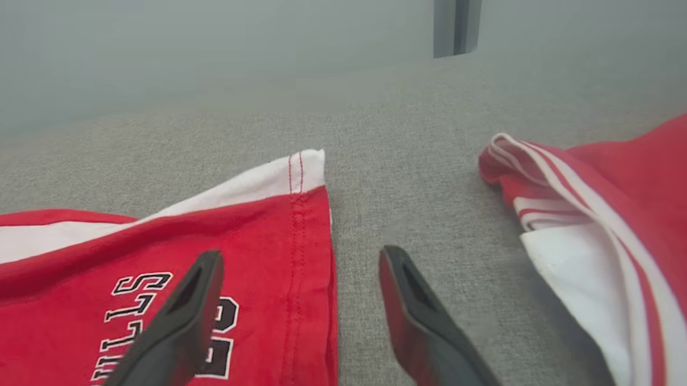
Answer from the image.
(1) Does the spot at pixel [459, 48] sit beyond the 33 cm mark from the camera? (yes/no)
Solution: yes
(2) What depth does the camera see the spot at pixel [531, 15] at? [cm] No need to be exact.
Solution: Close to 62 cm.
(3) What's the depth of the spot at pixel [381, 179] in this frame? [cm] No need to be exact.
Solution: Looks like 23 cm.
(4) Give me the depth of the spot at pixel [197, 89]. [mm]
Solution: 666 mm.
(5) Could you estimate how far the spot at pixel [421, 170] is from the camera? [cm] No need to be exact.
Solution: 23 cm.
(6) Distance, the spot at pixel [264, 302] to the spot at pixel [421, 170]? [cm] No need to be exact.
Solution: I get 12 cm.
